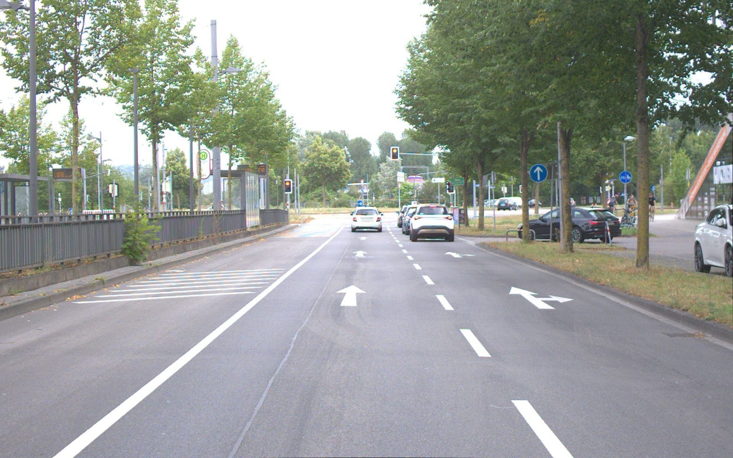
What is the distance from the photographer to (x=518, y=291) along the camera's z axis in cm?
2358

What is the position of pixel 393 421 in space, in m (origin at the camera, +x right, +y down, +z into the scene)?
(0.21, 1.39, 9.28)

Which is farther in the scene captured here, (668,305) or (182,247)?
(182,247)

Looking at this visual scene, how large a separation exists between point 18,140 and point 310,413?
59418 millimetres

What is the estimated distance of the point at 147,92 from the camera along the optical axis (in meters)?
32.3

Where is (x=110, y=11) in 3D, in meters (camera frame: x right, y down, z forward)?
(-5.24, -4.37, 27.00)

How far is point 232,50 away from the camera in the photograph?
57.6 meters

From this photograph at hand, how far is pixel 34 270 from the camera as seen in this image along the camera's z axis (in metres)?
21.2

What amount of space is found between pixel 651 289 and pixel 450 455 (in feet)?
47.3

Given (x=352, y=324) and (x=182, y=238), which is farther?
(x=182, y=238)

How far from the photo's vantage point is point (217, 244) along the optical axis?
42.9 meters

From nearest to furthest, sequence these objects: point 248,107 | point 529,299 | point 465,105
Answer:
point 529,299, point 465,105, point 248,107

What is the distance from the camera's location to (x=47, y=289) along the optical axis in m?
21.2

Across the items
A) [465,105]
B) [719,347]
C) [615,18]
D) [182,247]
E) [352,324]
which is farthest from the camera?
[465,105]

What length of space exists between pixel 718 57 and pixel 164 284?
11.9 m

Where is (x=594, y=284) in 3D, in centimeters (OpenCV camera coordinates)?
(451, 116, 2556)

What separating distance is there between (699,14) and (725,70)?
2184mm

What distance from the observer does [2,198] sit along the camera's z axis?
194 ft

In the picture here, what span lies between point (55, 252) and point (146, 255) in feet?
23.7

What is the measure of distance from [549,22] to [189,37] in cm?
1276

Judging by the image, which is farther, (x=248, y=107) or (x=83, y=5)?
(x=248, y=107)

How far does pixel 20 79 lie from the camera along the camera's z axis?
87.8 ft

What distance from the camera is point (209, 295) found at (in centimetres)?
2185
